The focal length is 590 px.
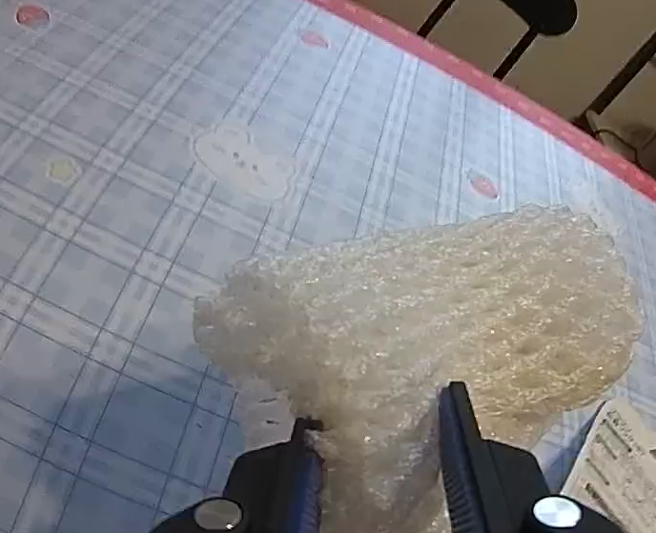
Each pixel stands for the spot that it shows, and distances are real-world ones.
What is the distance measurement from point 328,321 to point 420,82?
423 mm

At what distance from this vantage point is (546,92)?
1.45 m

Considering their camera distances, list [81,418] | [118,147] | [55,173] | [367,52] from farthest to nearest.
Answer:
[367,52]
[118,147]
[55,173]
[81,418]

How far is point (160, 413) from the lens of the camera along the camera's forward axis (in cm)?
24.1

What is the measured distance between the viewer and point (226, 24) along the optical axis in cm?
42.5

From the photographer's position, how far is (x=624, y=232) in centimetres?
49.6

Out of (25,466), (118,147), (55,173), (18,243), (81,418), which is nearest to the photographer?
(25,466)

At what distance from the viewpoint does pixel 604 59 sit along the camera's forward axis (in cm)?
133.2

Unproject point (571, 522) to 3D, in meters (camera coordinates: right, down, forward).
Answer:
(0.032, 0.035, 0.069)

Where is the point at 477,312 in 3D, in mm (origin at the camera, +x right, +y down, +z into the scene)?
(34, 10, 131)

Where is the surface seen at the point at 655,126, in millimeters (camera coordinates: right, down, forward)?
(930, -404, 1460)

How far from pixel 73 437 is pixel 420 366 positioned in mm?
169

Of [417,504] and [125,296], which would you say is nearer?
[417,504]

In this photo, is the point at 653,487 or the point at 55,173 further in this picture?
the point at 653,487

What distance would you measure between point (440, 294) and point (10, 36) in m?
0.34

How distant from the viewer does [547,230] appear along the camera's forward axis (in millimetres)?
162

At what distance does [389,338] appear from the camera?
0.12m

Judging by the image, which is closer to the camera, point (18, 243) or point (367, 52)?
point (18, 243)

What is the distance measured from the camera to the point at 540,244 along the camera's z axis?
0.513 feet

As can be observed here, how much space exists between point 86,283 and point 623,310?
0.740 ft

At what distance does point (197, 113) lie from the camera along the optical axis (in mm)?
355

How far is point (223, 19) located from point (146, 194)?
0.20 metres

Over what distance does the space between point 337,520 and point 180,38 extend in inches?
14.63
